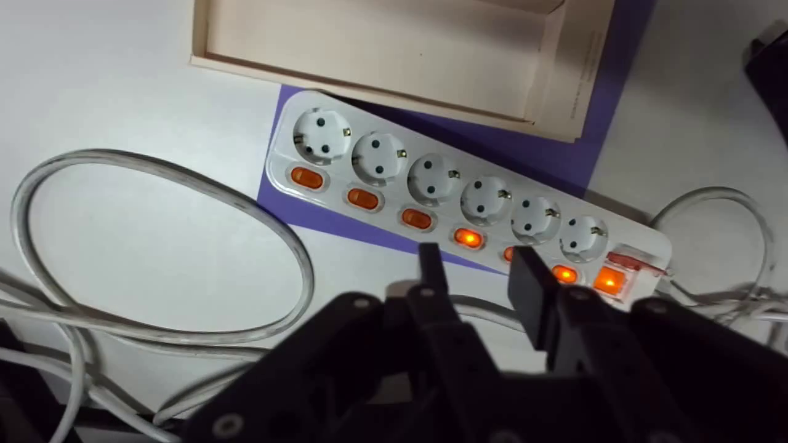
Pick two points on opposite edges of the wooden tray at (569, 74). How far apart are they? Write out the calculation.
True size: about 26.6 cm
Opposite edges: (227, 71), (597, 71)
Size in the image = 597 - 227 = 370 px
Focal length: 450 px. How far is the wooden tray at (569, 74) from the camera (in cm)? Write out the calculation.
Distance from the camera = focal length * true size / size in the image = 450 * 26.6 / 370 = 32.4 cm
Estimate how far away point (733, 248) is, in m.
0.410
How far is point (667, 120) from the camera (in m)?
0.374
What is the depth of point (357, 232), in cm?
36.7
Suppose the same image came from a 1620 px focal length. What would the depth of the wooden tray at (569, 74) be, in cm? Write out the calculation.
Distance from the camera = focal length * true size / size in the image = 1620 * 26.6 / 370 = 116.5 cm
